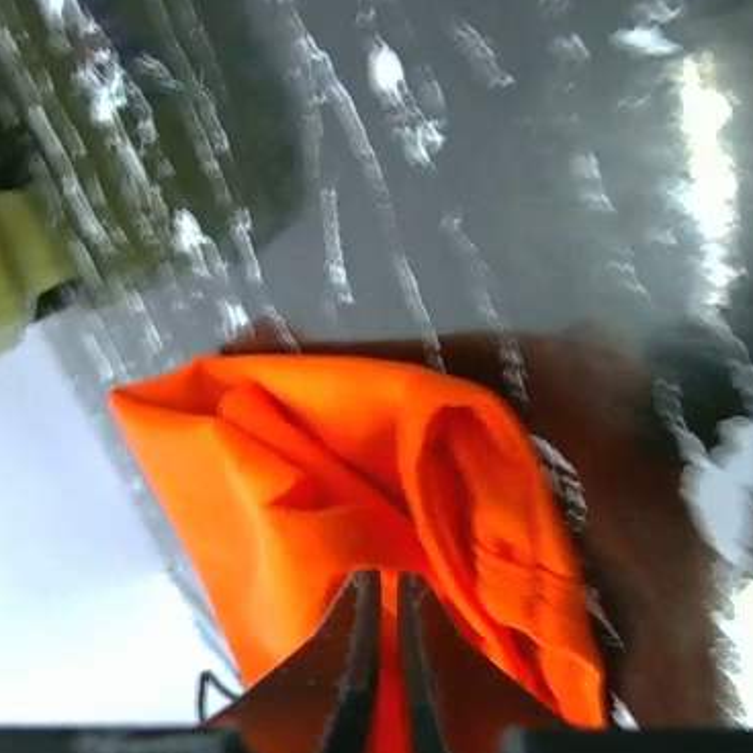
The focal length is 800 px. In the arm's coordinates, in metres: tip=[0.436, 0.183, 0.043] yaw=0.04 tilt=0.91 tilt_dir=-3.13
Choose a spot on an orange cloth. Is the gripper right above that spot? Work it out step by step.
Orange cloth: at (299, 471)
Where the gripper would land: (496, 513)
Offset right in the picture ≈ -0.057 m
Offset up in the picture ≈ -0.029 m (measured in the arm's xy plane; from this camera angle, the point appears above the landing spot)
Picture right, in the arm's axes = (cos(yaw), sin(yaw)) = (cos(0.04), sin(0.04)) = (0.999, 0.040)
Picture up, in the arm's axes = (-sin(yaw), cos(yaw)) = (-0.040, 0.999)
Move = offset right × picture right + offset up × picture up = -0.057 × (0.999, 0.040) + (-0.029) × (-0.040, 0.999) = (-0.056, -0.031) m
New position = tip + move = (0.436, 0.183) + (-0.056, -0.031) = (0.380, 0.152) m
Distance to move = √((-0.056)² + (-0.031)²) = 0.064 m
Lined up (within 0.02 m)? 0.064 ≥ 0.02, so no
